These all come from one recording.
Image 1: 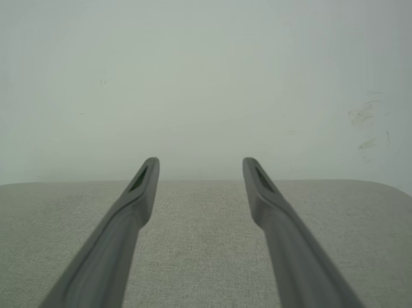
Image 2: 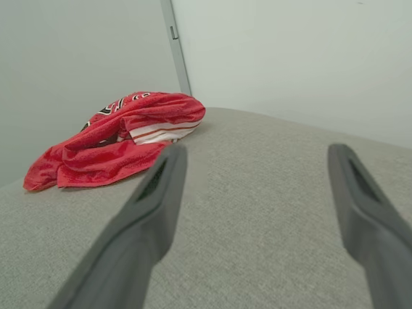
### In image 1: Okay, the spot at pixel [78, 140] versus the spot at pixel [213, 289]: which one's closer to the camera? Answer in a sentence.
The spot at pixel [213, 289] is closer.

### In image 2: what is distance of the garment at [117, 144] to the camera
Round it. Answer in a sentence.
It's about 19 in away.

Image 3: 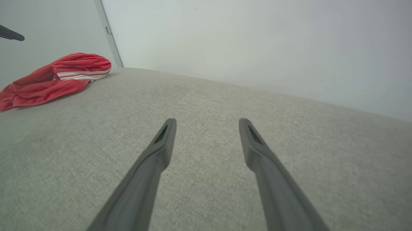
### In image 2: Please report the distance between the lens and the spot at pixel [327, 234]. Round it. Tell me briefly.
About 12 in from the camera.

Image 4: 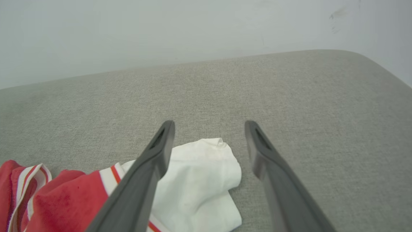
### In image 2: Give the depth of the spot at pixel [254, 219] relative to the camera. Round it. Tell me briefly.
Maybe 13 in.

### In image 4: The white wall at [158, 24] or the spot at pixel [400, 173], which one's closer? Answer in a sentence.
The spot at pixel [400, 173] is nearer.

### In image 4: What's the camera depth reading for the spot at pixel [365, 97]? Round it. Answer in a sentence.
The camera is 10 in from the spot at pixel [365, 97].

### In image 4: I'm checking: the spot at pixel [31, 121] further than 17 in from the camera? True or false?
False.

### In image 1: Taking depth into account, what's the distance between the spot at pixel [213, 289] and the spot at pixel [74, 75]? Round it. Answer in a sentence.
I get 27 in.

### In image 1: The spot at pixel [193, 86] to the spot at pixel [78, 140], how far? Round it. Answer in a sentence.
It's about 17 in.

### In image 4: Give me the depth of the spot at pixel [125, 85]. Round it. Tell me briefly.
14 in.

